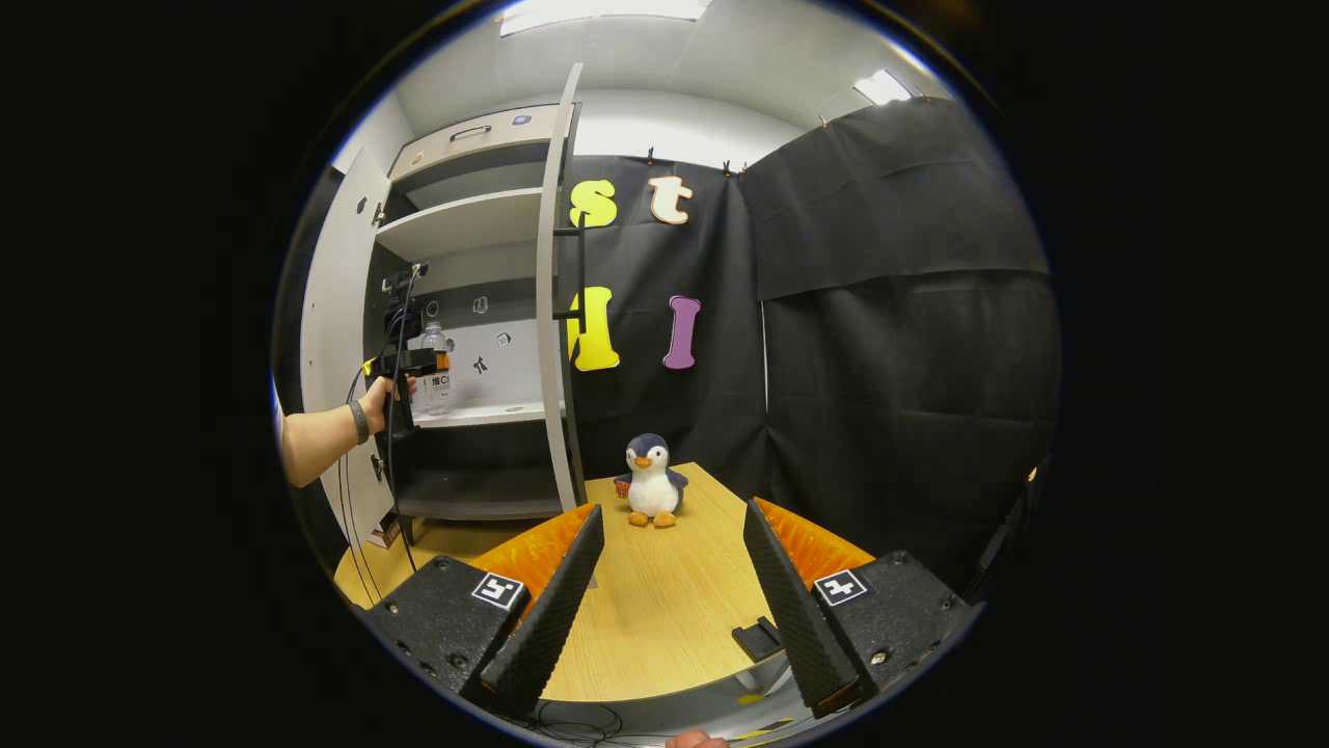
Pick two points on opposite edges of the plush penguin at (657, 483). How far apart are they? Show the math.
Actual span ≈ 12.9 cm
Edges: (627, 473), (683, 492)
Apparent span = √((683 - 627)² + (492 - 473)²) = 59 px
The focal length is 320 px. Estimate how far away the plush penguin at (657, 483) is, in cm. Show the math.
Distance = focal length · actual span / apparent span = 320 · 12.9 / 59 = 70.0 cm
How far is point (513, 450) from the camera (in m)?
0.751
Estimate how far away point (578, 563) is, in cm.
10.3
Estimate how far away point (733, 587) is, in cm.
41.8
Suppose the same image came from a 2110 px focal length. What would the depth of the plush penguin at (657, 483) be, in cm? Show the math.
Distance = focal length · actual span / apparent span = 2110 · 12.9 / 59 = 461.3 cm
